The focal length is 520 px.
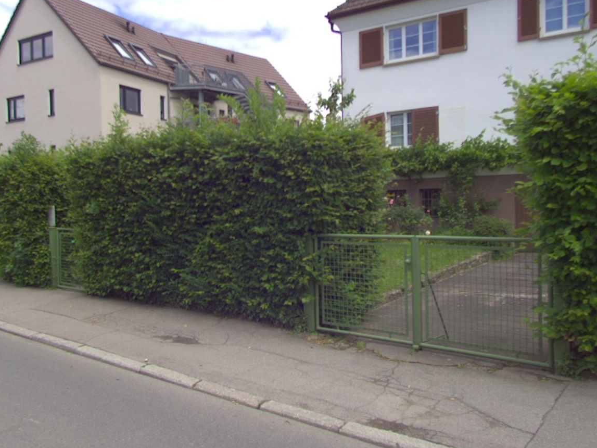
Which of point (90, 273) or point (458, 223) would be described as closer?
point (90, 273)

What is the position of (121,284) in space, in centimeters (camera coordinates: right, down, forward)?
(-293, 97, 837)

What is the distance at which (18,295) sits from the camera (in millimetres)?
9574

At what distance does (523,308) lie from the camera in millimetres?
7727

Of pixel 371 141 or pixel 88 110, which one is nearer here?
pixel 371 141

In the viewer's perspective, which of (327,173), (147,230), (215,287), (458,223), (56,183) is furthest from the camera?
(458,223)

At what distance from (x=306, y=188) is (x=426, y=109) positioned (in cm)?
1228

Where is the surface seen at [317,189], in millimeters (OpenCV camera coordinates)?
(210, -385, 6073)

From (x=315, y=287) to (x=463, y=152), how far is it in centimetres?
1131

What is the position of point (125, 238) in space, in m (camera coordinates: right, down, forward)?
(-2.77, 0.22, 8.11)

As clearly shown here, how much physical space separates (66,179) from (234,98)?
4241mm

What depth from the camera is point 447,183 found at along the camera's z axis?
17042 millimetres

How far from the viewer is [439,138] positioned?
17113 mm

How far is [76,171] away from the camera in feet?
28.1

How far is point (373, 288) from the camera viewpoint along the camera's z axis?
604cm

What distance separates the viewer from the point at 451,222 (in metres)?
17.0

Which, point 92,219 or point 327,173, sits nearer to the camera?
point 327,173

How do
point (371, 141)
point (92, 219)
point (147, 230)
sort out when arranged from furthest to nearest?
point (92, 219) > point (147, 230) > point (371, 141)

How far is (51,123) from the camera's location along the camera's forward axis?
25136 mm

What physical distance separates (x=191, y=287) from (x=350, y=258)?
2329 millimetres

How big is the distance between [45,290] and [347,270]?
647 centimetres

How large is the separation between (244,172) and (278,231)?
0.84 metres

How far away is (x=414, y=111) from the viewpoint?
17.4m
